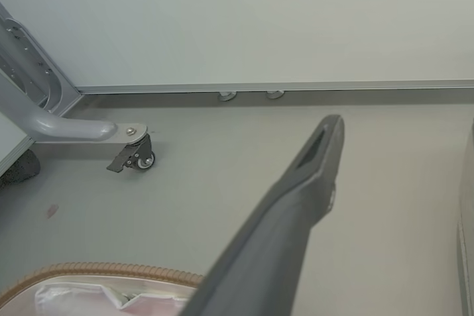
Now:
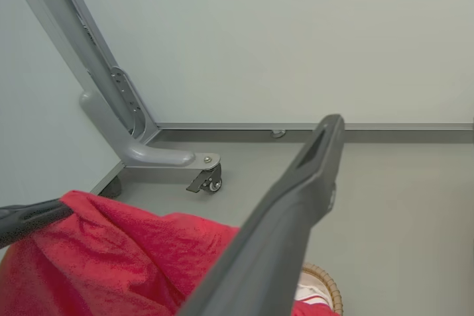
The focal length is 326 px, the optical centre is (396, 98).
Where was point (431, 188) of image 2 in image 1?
[407, 159]
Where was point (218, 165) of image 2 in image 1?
[145, 138]
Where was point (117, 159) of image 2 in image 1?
[22, 134]
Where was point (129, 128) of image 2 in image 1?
[39, 95]
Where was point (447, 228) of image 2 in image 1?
[425, 209]
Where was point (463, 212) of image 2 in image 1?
[444, 189]
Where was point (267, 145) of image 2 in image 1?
[214, 110]
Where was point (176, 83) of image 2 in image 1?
[87, 38]
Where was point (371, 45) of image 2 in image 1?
out of view
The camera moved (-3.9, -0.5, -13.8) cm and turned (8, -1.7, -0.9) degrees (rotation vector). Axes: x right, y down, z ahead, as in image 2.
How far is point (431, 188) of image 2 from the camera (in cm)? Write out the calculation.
Same point in image 1: (407, 159)
Lens distortion: small
Without the rotation = (407, 159) rotated by (-8, 1.7, 0.9) degrees = (416, 208)
Parallax in y = 208 - 188 = 20 px
Pixels from centre = 208 - 98 = 110 px
Depth = (focal length * move down - pixels from centre * move ahead) / parallax = (326 * (-0.5) - 110 * (-13.8)) / 20 = (-163 - (-1518)) / 20 = 1355 / 20 = 67.8 cm
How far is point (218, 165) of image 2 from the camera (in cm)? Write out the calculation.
Same point in image 1: (145, 138)
Lens distortion: too large to triangulate
Depth by eye ~ 69.3 cm
